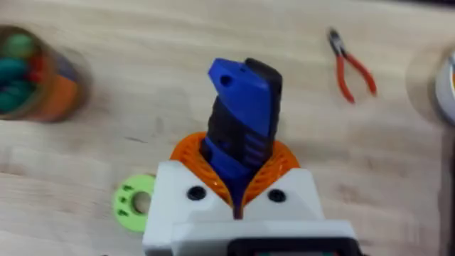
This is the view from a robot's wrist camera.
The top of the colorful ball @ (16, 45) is 9.5 centimetres above the work surface.
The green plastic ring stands 2.2 centimetres high.
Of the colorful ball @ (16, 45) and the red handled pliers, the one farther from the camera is the red handled pliers.
